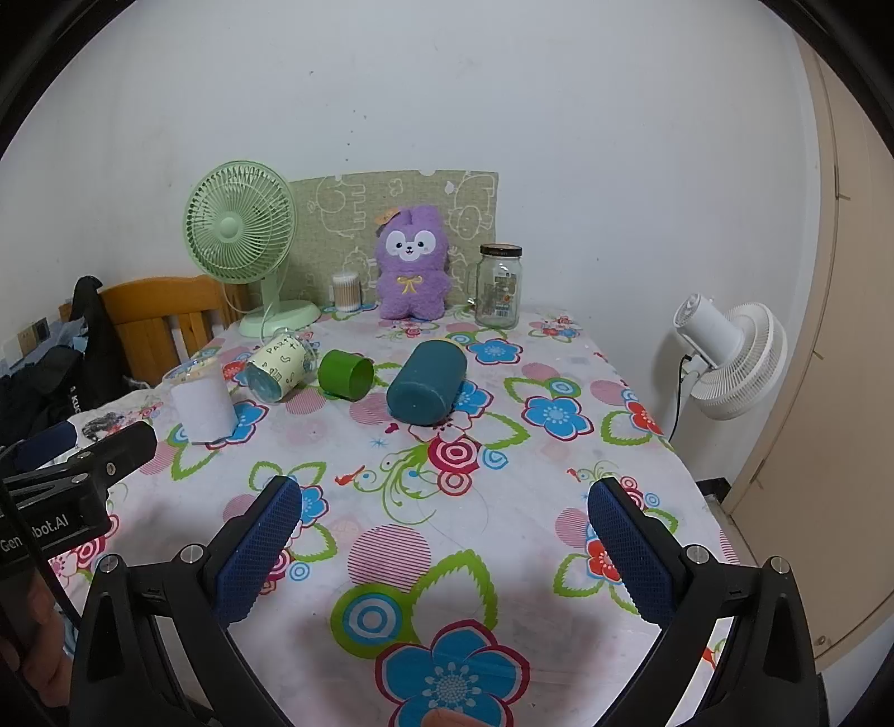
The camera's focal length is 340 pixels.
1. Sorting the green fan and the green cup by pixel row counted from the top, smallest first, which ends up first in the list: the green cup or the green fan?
The green fan.
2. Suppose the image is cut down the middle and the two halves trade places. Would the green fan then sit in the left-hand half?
No.
